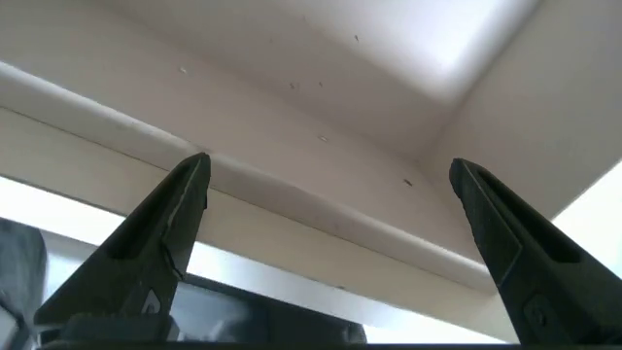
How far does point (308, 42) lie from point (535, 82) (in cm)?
15.4

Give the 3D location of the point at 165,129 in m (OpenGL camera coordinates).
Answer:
(-0.062, 0.020, -0.136)

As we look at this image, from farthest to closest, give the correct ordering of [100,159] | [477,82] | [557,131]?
[477,82] → [557,131] → [100,159]

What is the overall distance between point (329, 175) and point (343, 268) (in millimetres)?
53

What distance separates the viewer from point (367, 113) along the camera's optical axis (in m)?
0.264

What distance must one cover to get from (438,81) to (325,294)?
19.5cm

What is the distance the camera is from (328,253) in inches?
6.00

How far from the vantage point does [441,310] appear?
157mm

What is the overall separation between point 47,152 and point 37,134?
0.037 feet

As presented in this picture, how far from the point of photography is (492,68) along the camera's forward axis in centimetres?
23.8

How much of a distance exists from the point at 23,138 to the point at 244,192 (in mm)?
85

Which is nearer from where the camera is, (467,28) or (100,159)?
(100,159)

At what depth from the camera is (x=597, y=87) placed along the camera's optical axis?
165 millimetres

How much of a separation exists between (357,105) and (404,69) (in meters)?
0.046

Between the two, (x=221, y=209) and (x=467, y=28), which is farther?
(x=467, y=28)

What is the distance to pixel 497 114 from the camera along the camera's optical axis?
22.0 centimetres

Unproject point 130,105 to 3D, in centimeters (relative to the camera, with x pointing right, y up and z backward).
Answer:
(-7.8, 3.1, -13.8)

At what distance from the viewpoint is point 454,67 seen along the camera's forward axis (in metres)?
0.246

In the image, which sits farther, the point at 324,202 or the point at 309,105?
the point at 309,105

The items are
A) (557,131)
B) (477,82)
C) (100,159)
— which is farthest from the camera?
(477,82)

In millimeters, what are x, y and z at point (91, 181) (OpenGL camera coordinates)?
(-80, -2, -116)

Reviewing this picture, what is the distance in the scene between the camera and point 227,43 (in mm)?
233

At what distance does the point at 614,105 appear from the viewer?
0.508 ft
